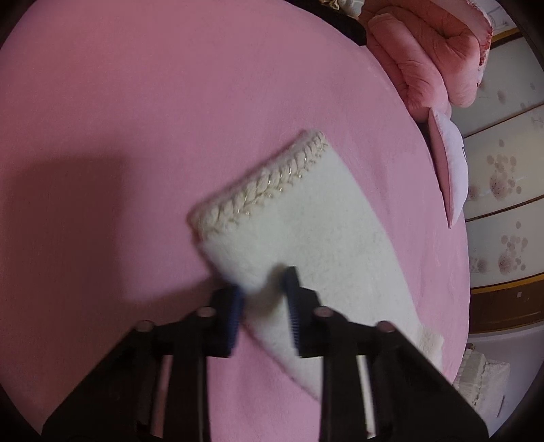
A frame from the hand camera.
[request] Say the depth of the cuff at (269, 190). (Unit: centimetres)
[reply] 12.2 cm
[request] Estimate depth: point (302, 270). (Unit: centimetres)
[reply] 12.8 cm
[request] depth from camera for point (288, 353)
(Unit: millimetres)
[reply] 115 mm
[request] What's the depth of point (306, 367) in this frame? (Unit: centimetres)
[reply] 12.1 cm
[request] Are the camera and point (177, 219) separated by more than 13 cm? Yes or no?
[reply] no
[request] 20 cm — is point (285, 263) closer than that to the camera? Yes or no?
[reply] yes
